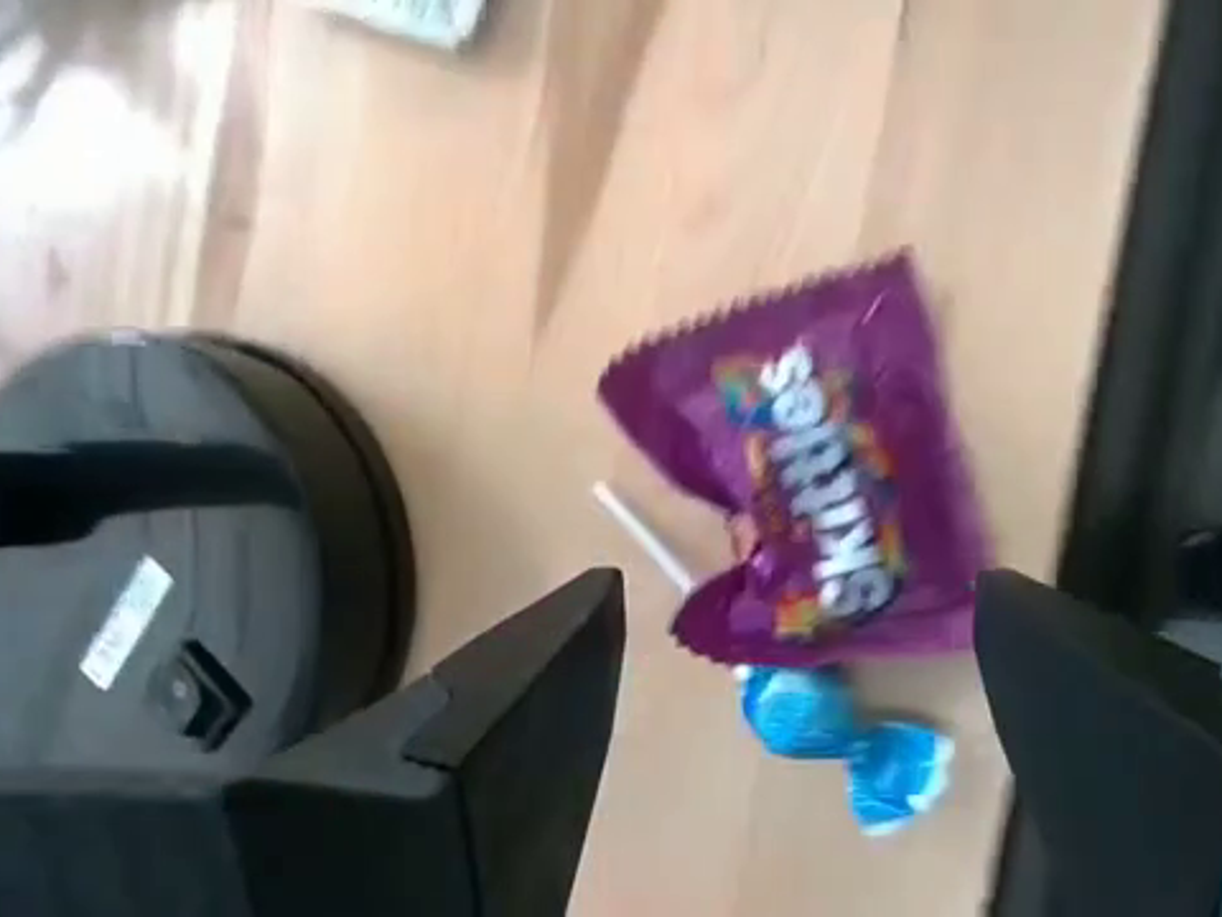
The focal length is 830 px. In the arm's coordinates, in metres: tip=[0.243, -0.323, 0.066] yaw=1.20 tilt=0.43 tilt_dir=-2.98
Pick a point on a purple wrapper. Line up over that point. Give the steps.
Purple wrapper: pixel (777, 406)
Where the gripper would land: (858, 562)
Offset right in the picture ≈ -0.017 m
Offset up in the picture ≈ 0.034 m
Picture right, in the arm's axes = (cos(yaw), sin(yaw)) = (cos(1.20), sin(1.20)) = (0.362, 0.932)
Picture up, in the arm's axes = (-sin(yaw), cos(yaw)) = (-0.932, 0.362)
Move = offset right * picture right + offset up * picture up = -0.017 * (0.362, 0.932) + 0.034 * (-0.932, 0.362) = (-0.038, -0.004) m
Target = tip + move = (0.243, -0.323) + (-0.038, -0.004) = (0.205, -0.327) m
Length of the move = sqrt((-0.038)^2 + (-0.004)^2) = 0.038 m
Lined up before the move (within 0.02 m)? 0.038 >= 0.02, so no
